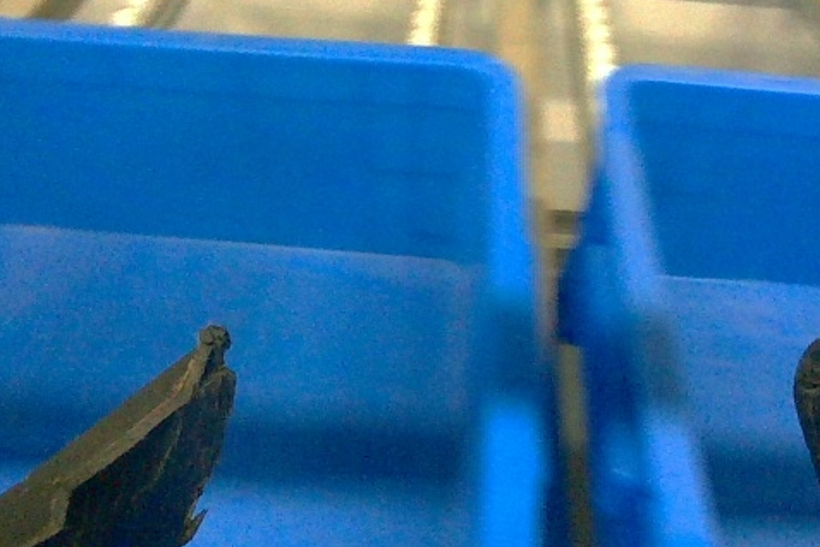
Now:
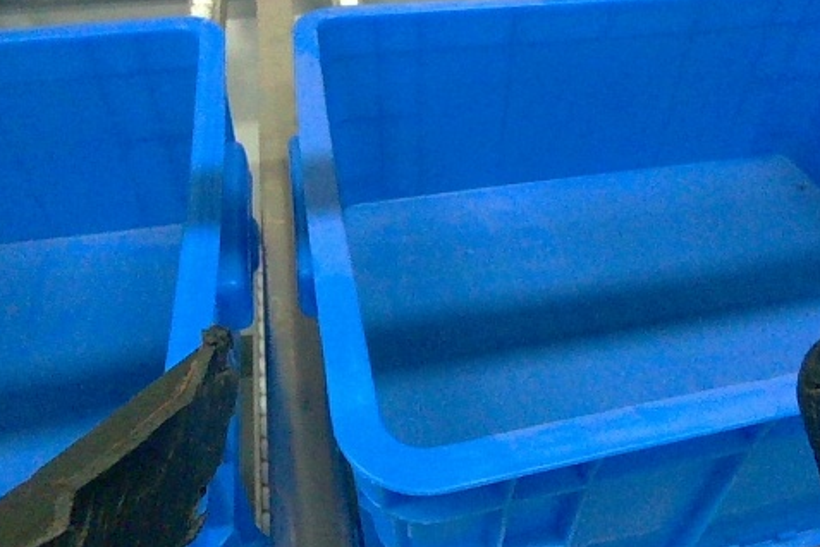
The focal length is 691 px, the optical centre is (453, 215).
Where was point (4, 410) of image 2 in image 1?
hidden
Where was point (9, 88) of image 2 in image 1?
[269, 99]
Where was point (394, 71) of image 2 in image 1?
[693, 146]
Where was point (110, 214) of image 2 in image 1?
[335, 233]
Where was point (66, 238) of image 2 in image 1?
[285, 246]
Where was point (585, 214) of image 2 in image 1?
out of view
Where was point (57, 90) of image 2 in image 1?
[317, 109]
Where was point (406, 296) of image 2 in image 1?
hidden
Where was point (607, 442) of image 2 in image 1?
out of view
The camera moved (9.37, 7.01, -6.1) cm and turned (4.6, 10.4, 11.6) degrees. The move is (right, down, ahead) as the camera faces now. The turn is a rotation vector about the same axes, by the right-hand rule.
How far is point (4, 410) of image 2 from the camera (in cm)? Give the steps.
In image 1: hidden, so can't triangulate
Estimated depth ≈ 39.8 cm
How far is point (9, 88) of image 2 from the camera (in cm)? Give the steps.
In image 1: (269, 99)
Lens distortion: small
With the camera's turn undone = (269, 99) rotated by (-4.6, -10.4, -11.6) degrees = (113, 204)
Shift in y = 204 - 88 = 116 px
Pixels from centre = 204 - 215 = -11 px
Depth = (focal length * move down - pixels from centre * move ahead) / shift = (691 * 7.01 - (-11) * (-6.1)) / 116 = (4843.91 - 67.1) / 116 = 4776.81 / 116 = 41.2 cm
